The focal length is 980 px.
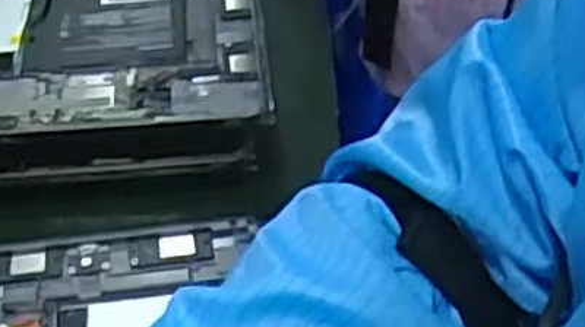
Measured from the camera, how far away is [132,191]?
538mm

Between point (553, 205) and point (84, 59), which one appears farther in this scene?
point (84, 59)

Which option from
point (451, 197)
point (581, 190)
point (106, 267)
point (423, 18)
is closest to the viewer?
point (581, 190)

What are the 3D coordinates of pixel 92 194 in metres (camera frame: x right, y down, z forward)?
(-0.110, 0.017, 0.536)

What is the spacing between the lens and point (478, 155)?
0.316 meters

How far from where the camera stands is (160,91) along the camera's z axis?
538 mm

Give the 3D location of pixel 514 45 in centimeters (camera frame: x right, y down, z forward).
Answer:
(7.0, -3.7, 32.9)

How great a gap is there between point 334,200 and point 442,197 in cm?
4.0

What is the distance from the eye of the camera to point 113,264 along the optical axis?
46.2cm

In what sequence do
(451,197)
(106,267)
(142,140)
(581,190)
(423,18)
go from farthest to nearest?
1. (423,18)
2. (142,140)
3. (106,267)
4. (451,197)
5. (581,190)

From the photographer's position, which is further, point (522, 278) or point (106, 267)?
point (106, 267)

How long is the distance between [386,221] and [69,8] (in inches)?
13.50

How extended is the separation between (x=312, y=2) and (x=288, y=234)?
0.566 meters

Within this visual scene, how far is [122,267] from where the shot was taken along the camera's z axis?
46.1 cm

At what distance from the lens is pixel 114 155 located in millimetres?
524

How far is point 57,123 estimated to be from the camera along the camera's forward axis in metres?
0.520

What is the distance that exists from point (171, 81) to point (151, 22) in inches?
2.83

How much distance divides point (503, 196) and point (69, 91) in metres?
0.298

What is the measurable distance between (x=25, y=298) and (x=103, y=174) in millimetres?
105

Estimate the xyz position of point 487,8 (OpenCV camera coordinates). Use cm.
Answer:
(14.5, -11.6, 76.6)

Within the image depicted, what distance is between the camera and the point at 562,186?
0.291 m

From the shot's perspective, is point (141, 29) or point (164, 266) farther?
point (141, 29)

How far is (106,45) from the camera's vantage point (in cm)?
57.7
